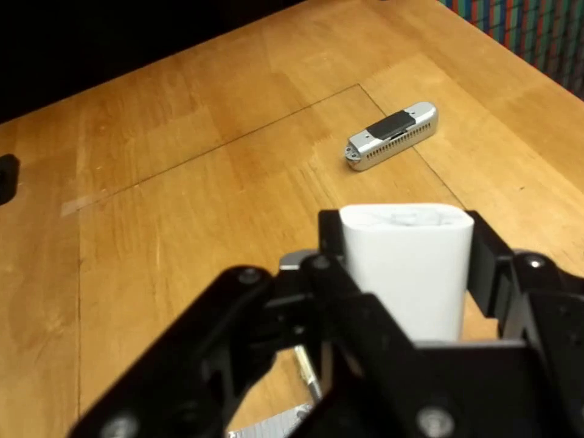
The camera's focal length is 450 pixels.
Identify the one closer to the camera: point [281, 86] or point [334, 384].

point [334, 384]

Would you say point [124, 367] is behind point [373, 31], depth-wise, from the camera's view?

no

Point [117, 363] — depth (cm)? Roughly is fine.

34 centimetres

